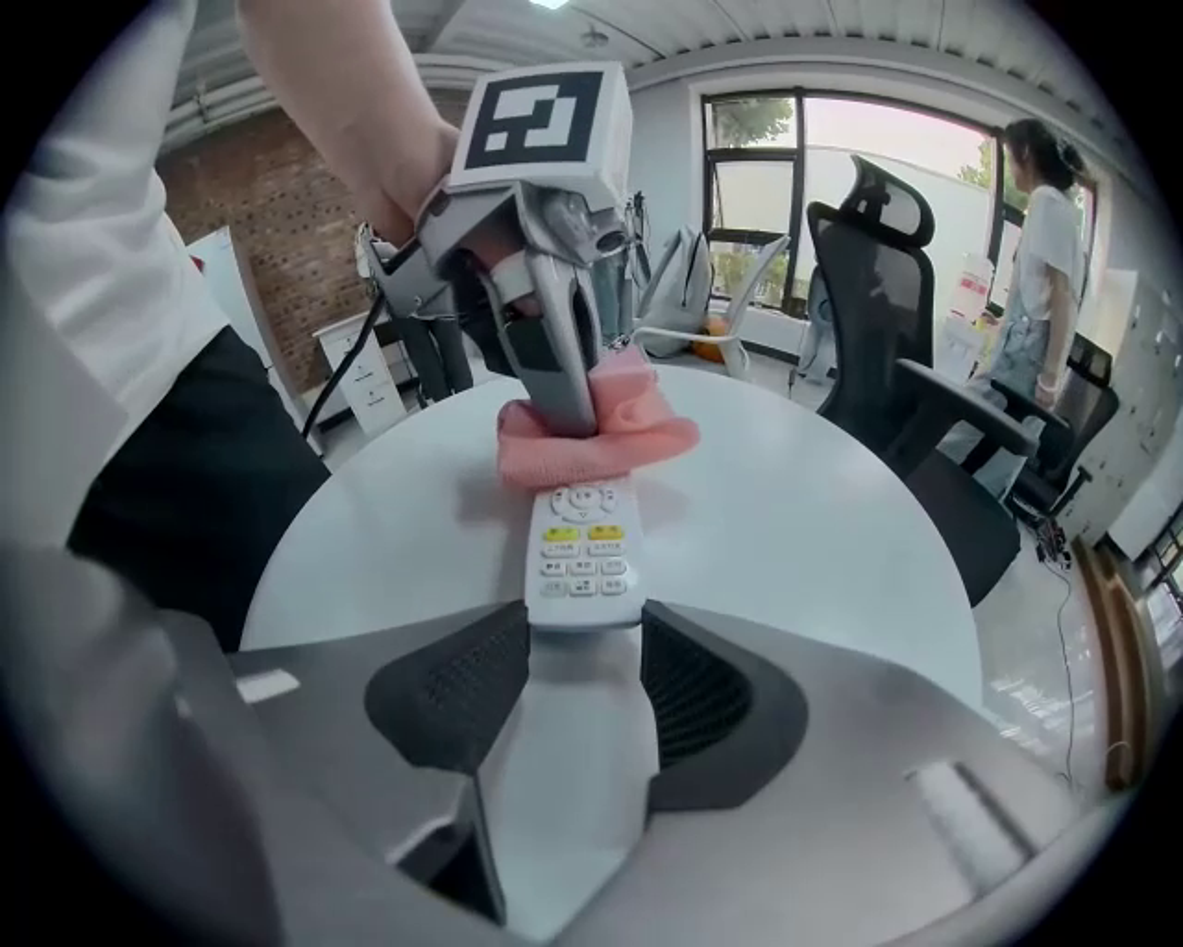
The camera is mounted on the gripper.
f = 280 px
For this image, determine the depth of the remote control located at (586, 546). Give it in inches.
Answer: 4.8 in.
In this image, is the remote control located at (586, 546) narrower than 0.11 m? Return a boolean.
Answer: True
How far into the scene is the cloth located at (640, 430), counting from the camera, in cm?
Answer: 14.8 cm.
